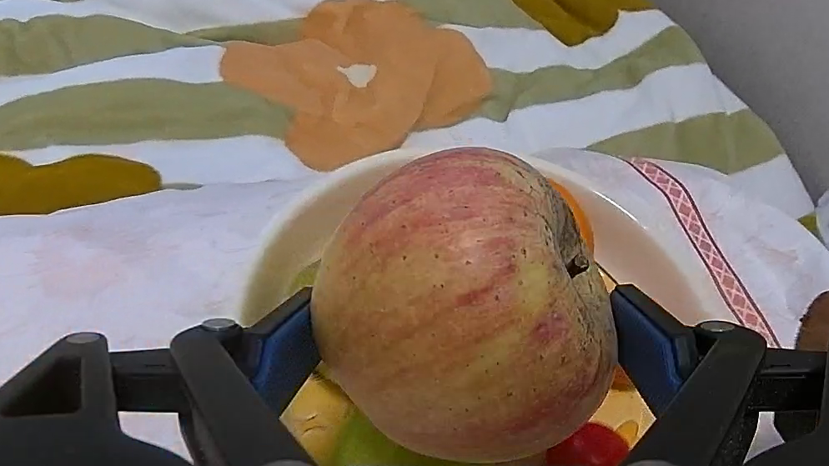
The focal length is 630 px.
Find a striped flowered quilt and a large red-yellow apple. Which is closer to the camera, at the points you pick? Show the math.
Striped flowered quilt: at (32, 38), depth: about 55.2 cm
Large red-yellow apple: at (464, 325), depth: about 10.7 cm
Depths: 10.7 < 55.2
Closer: large red-yellow apple
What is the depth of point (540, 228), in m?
0.118
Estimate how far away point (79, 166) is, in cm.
47.5
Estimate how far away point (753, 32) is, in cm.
93.0
